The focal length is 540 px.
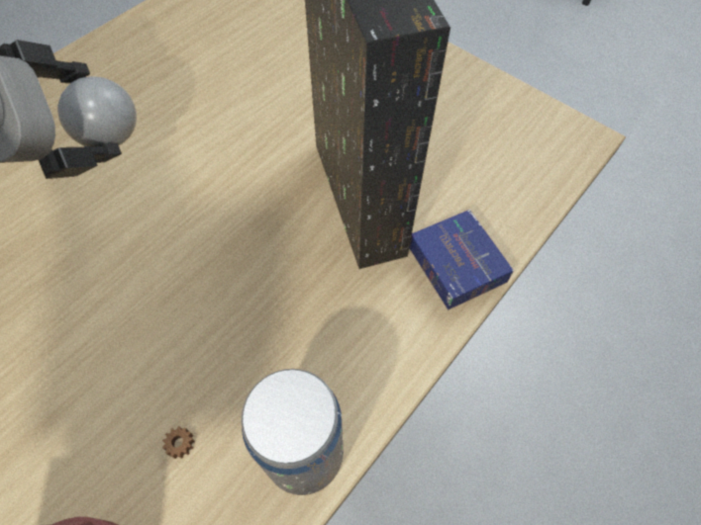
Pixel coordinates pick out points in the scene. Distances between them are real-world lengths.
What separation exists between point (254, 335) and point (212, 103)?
0.328m

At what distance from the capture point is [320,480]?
414mm

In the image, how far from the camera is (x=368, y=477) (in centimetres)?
110.6

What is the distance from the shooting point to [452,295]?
0.525 meters

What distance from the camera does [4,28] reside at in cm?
178.7

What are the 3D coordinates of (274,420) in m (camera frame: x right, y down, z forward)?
(-0.049, 0.104, 0.356)

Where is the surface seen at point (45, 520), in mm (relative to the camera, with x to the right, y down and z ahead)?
(-251, 213, 454)

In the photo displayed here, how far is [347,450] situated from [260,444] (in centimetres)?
15.2

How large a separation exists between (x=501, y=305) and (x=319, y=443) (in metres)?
1.023

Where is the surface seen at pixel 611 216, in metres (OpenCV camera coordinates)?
(0.700, -0.125, 1.425)

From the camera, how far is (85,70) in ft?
1.616

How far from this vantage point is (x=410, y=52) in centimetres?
33.8

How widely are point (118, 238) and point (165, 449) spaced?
238mm

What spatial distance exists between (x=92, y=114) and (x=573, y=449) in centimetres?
109.2

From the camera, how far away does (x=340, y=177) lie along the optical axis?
53.9 cm

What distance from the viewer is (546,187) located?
0.625 meters

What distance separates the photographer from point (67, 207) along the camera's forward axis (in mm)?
609
